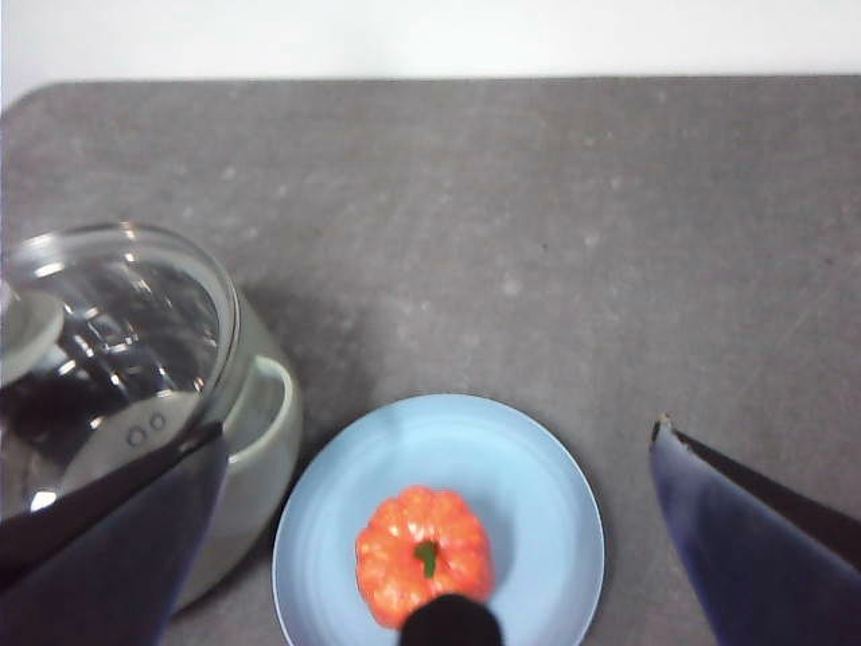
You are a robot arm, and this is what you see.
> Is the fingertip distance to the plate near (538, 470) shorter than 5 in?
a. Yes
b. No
b.
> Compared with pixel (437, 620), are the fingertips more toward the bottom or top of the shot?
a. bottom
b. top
b.
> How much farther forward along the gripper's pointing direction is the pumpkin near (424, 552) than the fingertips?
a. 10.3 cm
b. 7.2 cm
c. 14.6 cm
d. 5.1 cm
c.
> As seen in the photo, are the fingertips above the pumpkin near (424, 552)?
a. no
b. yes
b.
